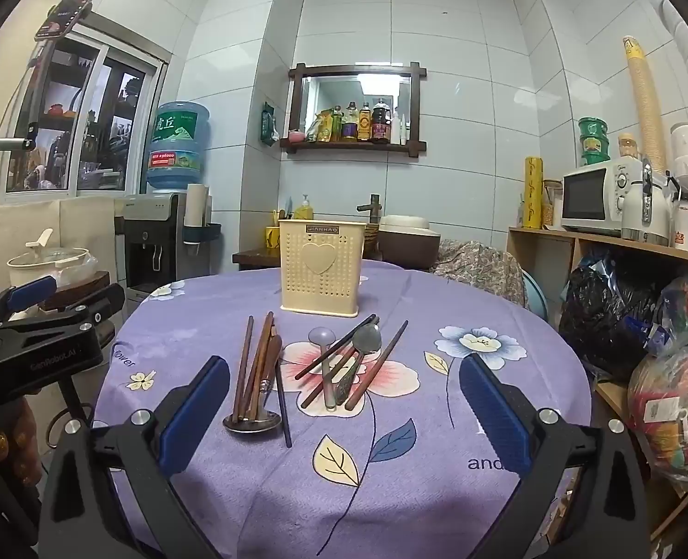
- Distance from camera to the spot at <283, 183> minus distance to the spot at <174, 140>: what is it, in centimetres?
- About 60.0 centimeters further away.
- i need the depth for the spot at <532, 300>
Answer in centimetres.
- The spot at <532, 300> sits about 105.4 centimeters away.
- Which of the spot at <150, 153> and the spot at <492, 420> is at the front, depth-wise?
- That's the spot at <492, 420>.
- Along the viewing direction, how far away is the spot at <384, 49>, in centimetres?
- Maybe 123.7 centimeters.
